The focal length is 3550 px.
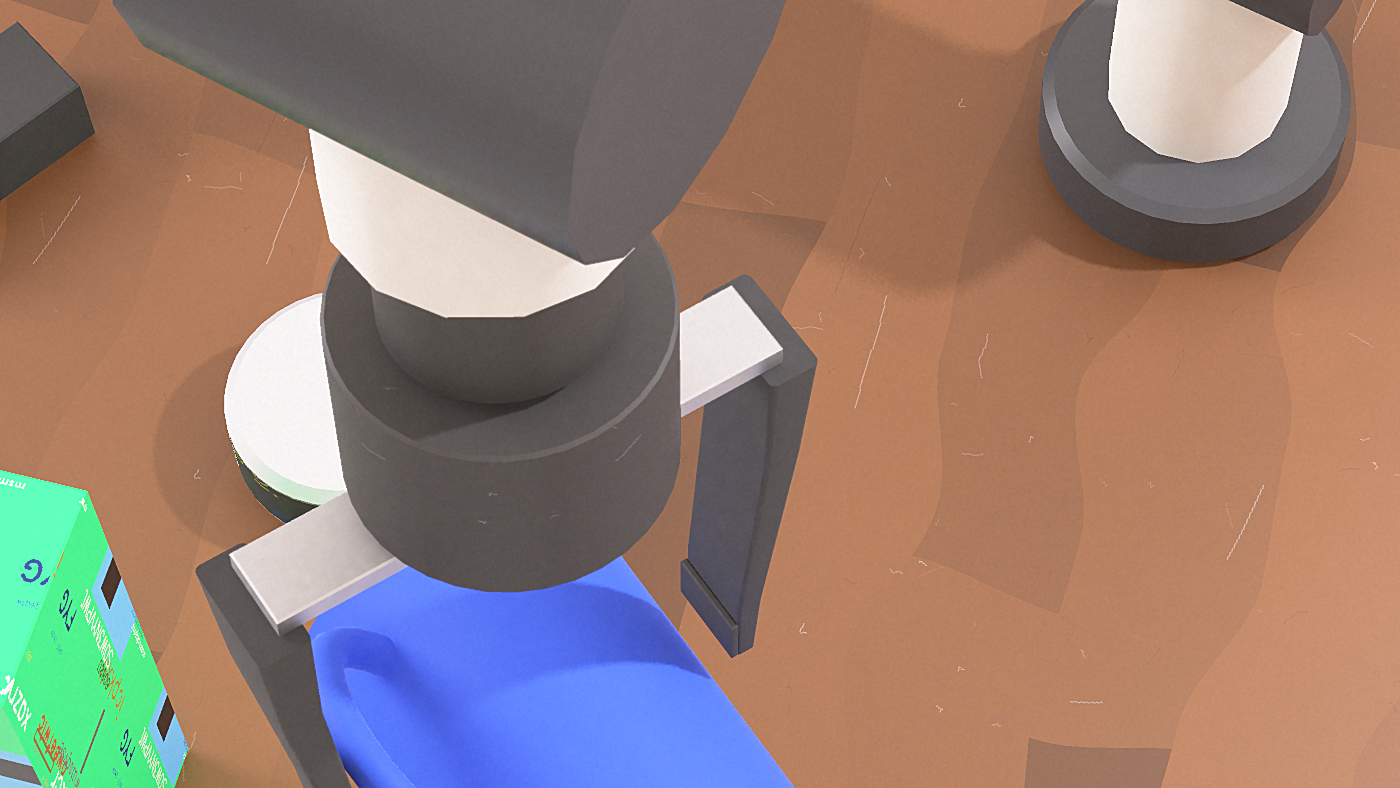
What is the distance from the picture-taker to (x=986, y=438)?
1247mm

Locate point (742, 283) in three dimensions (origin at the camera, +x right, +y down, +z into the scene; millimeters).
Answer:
(9, -24, 781)

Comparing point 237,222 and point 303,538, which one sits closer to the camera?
point 303,538

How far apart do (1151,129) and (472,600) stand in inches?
18.61

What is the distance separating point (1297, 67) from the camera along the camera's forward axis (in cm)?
127.5

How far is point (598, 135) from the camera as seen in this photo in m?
0.578

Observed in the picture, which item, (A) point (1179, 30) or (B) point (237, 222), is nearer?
(A) point (1179, 30)

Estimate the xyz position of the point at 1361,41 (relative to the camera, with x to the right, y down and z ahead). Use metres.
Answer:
(0.246, -0.131, 1.321)

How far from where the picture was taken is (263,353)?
122.9 centimetres

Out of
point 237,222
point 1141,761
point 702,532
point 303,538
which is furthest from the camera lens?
point 237,222

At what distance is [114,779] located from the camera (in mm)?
1119

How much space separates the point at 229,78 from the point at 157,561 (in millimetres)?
637

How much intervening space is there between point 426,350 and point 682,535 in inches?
21.85

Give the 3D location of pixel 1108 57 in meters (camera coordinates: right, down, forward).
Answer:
(0.147, -0.121, 1.279)

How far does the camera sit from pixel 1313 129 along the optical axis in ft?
4.142

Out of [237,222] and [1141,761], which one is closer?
[1141,761]

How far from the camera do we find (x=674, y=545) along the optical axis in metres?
1.230

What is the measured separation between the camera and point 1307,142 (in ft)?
4.134

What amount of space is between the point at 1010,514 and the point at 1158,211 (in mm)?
120

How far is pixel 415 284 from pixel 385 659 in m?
0.222

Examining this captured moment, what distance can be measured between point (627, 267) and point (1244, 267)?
603 mm

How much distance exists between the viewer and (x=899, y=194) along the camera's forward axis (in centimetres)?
129.5

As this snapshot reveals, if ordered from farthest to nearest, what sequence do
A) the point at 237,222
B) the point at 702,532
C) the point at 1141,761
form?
1. the point at 237,222
2. the point at 1141,761
3. the point at 702,532
